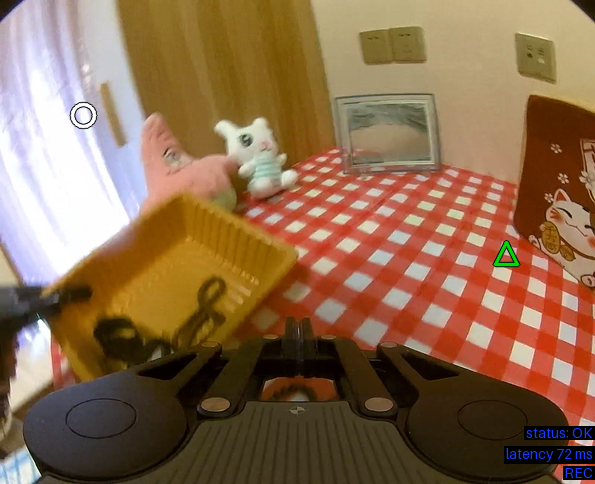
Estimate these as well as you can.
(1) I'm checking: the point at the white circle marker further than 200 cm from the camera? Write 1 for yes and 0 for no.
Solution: 0
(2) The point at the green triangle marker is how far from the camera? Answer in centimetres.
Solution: 31.4 cm
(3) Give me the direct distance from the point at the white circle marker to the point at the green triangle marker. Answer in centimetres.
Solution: 151.9 cm
